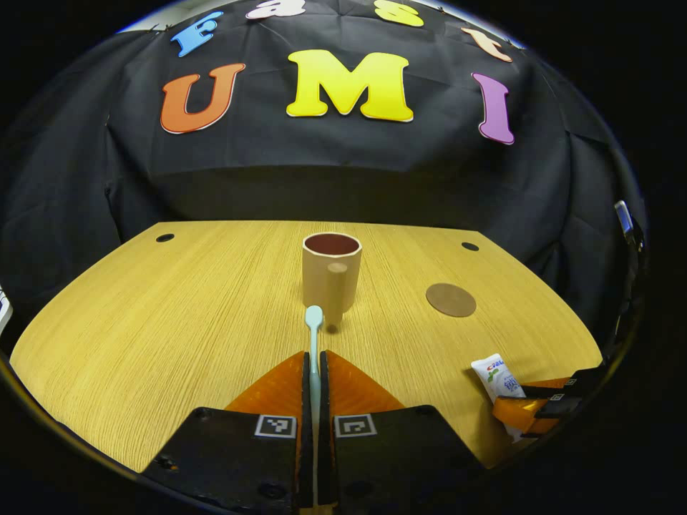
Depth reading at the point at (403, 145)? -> 52.2 centimetres
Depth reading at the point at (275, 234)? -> 51.2 centimetres
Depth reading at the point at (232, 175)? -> 51.9 centimetres
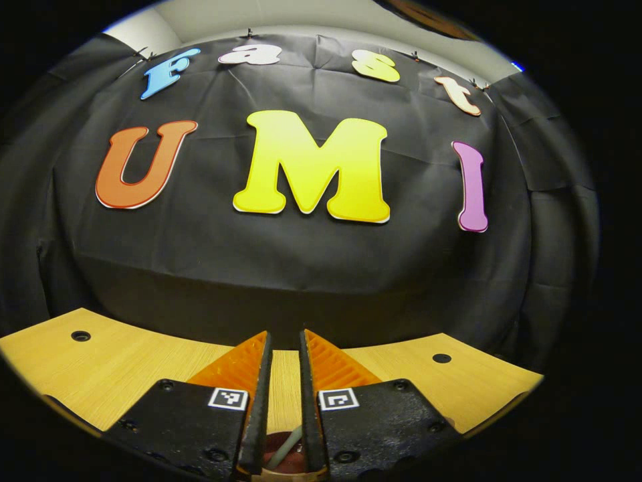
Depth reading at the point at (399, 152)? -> 47.7 centimetres
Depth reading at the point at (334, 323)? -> 41.1 centimetres
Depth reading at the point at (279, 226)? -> 39.9 centimetres
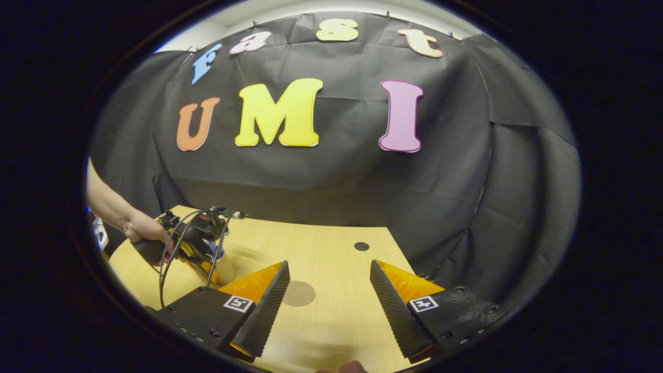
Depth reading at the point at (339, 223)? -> 65.9 centimetres
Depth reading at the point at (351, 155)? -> 56.9 centimetres
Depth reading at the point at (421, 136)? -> 51.7 centimetres
